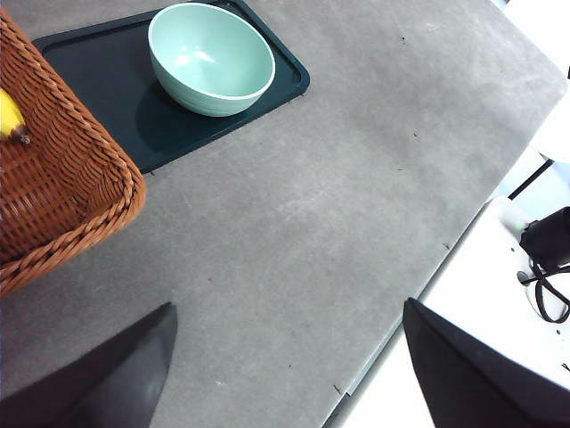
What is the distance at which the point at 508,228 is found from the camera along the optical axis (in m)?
0.53

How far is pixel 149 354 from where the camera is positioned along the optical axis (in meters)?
0.10

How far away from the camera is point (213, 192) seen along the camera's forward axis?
0.38 m

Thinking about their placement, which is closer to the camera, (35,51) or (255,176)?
(35,51)

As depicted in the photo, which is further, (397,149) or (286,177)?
(397,149)

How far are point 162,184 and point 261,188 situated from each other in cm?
9.5

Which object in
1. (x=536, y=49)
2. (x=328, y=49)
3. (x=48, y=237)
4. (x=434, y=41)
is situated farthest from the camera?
(x=536, y=49)

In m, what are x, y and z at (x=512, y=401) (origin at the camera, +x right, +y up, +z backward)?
(0.039, -0.033, -0.071)

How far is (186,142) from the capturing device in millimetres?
391

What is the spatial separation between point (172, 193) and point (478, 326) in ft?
1.13

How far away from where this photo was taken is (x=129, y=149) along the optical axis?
14.33 inches

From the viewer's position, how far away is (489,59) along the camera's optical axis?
729 millimetres

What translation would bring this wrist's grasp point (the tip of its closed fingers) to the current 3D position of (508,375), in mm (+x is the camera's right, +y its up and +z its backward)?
(41, -2, 44)

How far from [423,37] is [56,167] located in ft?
1.95

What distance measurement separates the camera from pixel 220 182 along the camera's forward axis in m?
0.39

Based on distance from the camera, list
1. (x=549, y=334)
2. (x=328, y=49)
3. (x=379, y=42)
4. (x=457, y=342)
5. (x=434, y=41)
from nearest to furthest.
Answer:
(x=457, y=342) < (x=549, y=334) < (x=328, y=49) < (x=379, y=42) < (x=434, y=41)

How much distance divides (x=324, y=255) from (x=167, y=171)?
16.9 cm

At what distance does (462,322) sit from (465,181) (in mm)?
199

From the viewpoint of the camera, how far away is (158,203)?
1.166 ft

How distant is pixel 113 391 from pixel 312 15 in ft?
1.93

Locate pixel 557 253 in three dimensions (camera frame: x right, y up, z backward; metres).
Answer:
(0.313, -0.046, -0.480)

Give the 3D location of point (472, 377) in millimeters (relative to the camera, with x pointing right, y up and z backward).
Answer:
(37, -33, -83)

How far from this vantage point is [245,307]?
1.125ft

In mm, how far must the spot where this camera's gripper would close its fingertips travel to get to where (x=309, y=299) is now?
252

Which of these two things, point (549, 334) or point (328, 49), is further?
point (328, 49)

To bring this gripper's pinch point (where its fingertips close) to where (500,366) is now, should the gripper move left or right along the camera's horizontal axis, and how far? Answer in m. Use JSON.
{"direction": "right", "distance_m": 0.041}

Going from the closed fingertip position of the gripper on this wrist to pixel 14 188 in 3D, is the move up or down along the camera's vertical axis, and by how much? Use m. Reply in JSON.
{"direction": "up", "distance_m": 0.049}
